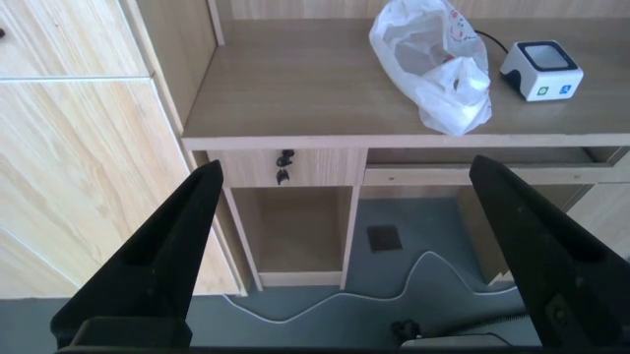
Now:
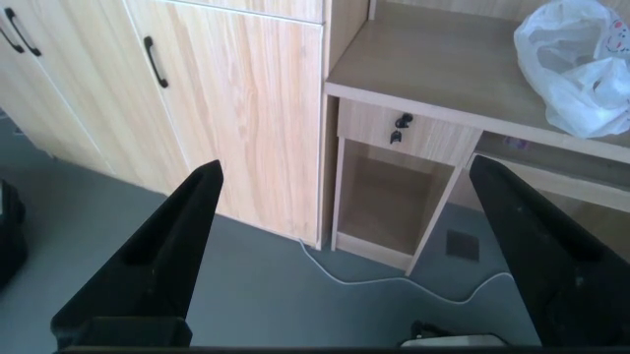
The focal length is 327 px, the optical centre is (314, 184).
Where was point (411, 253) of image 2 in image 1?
[340, 268]
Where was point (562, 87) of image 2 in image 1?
[427, 90]
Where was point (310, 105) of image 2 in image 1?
[174, 165]
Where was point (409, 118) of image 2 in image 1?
[291, 153]
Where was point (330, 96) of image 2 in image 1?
[195, 152]
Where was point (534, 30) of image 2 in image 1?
[386, 29]
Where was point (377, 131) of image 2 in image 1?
[261, 174]
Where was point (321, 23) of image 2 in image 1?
[148, 75]
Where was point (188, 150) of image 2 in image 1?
[39, 246]
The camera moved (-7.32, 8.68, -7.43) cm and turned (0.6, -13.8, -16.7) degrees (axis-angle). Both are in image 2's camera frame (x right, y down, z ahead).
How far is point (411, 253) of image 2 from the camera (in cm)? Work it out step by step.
Match in image 1: (340, 268)
Lens distortion: small
With the camera's turn undone = (340, 268) rotated by (-0.6, 13.8, 16.7) degrees = (394, 291)
Shift in y = 291 − 253 = 38 px
Pixels from centre = 291 − 184 = 107 px
Depth = (focal length × move down − pixels from centre × move ahead) ÷ shift = (327 × 8.68 − 107 × (-7.43)) ÷ 38 = (2838.36 − (-795.01)) ÷ 38 = 3633.37 ÷ 38 = 95.6 cm
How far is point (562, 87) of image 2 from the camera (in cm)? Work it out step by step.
Match in image 1: (427, 90)
Lens distortion: small
With the camera's turn undone = (427, 90) rotated by (-0.6, 13.8, 16.7) degrees = (550, 135)
Shift in y = 135 − 87 = 48 px
Pixels from centre = 135 − 184 = -49 px
Depth = (focal length × move down − pixels from centre × move ahead) ÷ shift = (327 × 8.68 − (-49) × (-7.43)) ÷ 48 = (2838.36 − 364.07) ÷ 48 = 2474.29 ÷ 48 = 51.5 cm
